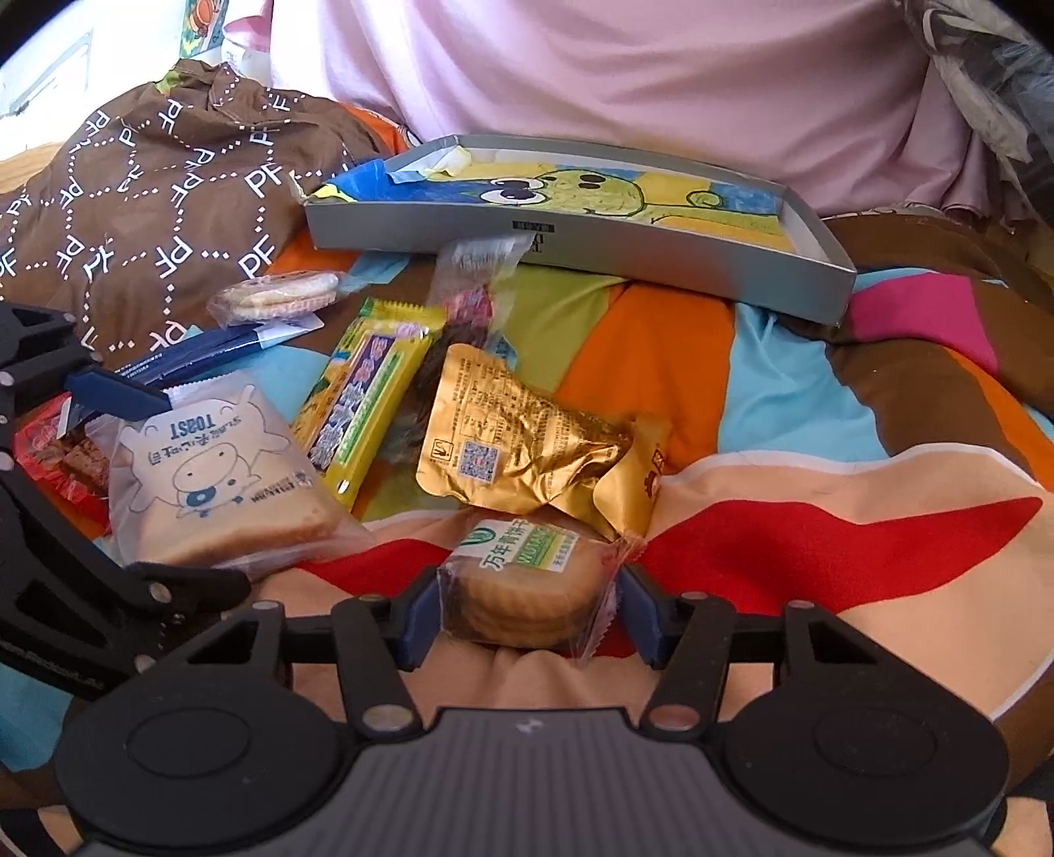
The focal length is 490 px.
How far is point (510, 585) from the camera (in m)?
0.142
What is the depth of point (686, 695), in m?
0.061
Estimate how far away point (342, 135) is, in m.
0.337
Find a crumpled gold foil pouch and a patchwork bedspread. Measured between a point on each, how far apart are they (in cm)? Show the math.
Crumpled gold foil pouch: pixel (520, 441), depth ≈ 17.7 cm
Patchwork bedspread: pixel (823, 409), depth ≈ 19.6 cm
Difference in the image plane ≈ 14.0 cm
Depth difference = 19.6 - 17.7 = 1.9 cm
Total distance = √(difference in the image plane² + depth difference²) = √(14.0² + 1.9²) = 14.1 cm
